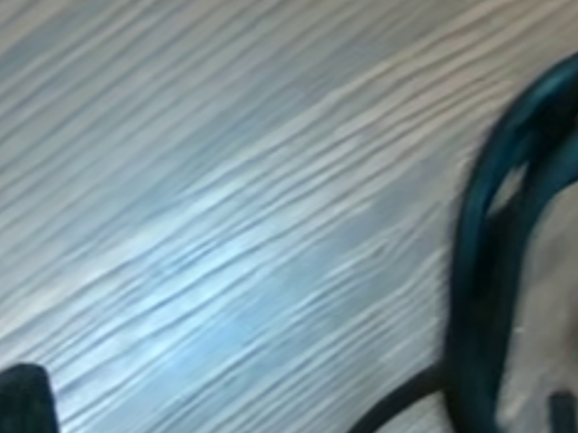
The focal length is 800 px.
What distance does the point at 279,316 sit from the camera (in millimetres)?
356

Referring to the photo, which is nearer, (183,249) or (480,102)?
(183,249)

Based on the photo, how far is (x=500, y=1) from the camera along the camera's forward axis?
0.402 meters

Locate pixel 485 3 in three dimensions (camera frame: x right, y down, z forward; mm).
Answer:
(103, -111, 401)

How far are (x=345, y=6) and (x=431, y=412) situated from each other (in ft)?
0.649

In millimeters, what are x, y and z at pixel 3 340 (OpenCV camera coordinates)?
(-111, 48, 347)

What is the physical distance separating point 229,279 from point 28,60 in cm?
13.5

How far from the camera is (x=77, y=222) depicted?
360 mm

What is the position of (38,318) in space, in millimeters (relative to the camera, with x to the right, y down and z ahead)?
(-99, 40, 349)

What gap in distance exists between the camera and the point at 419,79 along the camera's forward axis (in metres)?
0.388

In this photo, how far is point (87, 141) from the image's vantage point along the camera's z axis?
0.369m

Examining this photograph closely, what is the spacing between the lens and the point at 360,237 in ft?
1.202

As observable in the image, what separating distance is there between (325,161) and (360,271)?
0.054 meters

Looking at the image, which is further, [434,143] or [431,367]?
[434,143]

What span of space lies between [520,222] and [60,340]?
26.2 centimetres

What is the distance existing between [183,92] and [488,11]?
161 mm

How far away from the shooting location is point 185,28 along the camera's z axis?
1.268ft

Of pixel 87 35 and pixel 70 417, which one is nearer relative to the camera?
pixel 70 417

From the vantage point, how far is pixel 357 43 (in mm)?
390

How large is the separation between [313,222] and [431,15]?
4.92 inches

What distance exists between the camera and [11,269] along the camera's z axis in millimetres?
354
